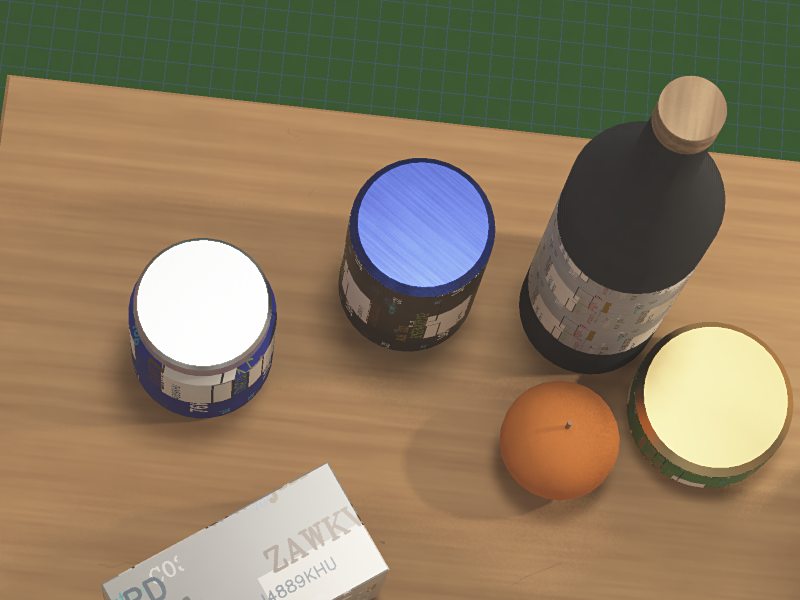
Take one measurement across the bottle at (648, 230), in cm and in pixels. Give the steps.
True size ≈ 7.3 cm
Endpoints: (563, 188), (701, 257)
Size in pixels = √((701 - 563)² + (257 - 188)²) = 154 px
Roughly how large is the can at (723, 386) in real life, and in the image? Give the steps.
True size ≈ 8.8 cm
Endpoints: (658, 470), (760, 339)
Size in pixels = √((760 - 658)² + (470 - 339)²) = 166 px
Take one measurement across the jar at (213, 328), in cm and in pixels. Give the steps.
True size ≈ 7.4 cm
Endpoints: (129, 328), (275, 328)
Size in pixels = 275 - 129 = 146 px
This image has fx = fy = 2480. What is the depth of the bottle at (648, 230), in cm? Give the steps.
Depth = focal length · true size / size in pixels = 2480 · 7.3 / 154 = 117.6 cm
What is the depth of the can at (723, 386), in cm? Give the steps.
Depth = focal length · true size / size in pixels = 2480 · 8.8 / 166 = 131.5 cm
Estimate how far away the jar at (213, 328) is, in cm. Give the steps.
Depth = focal length · true size / size in pixels = 2480 · 7.4 / 146 = 125.7 cm
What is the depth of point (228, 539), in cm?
123.1
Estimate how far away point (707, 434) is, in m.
1.304
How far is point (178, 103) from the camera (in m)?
1.372
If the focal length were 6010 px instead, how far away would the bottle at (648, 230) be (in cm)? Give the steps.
Depth = focal length · true size / size in pixels = 6010 · 7.3 / 154 = 284.9 cm
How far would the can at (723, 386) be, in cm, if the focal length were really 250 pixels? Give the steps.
Depth = focal length · true size / size in pixels = 250 · 8.8 / 166 = 13.3 cm
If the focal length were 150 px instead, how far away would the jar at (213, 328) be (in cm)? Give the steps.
Depth = focal length · true size / size in pixels = 150 · 7.4 / 146 = 7.6 cm
